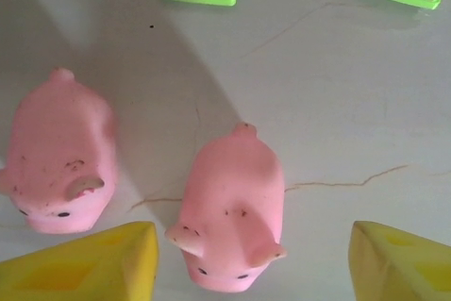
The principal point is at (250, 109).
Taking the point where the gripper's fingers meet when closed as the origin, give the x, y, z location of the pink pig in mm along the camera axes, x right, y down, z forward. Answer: [-6, -6, 9]
